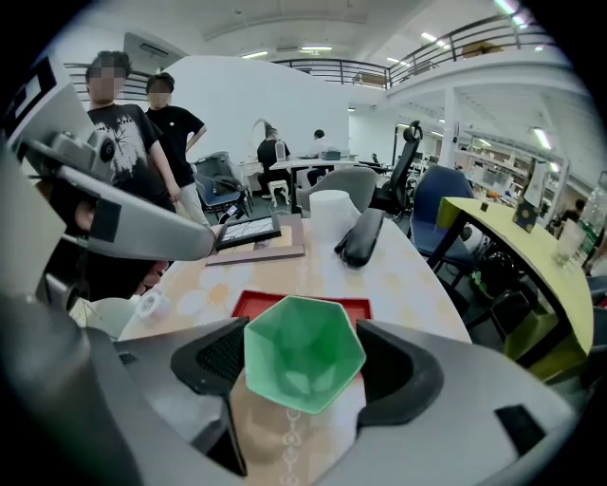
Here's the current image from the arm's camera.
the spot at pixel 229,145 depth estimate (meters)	2.123
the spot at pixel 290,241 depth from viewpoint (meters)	0.294
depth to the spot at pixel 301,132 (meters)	2.182
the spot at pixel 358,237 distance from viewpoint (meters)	0.262
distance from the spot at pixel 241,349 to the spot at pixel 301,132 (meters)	3.022
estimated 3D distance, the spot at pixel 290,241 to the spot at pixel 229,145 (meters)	2.922
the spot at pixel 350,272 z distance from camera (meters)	0.252
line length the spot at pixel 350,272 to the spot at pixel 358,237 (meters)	0.069
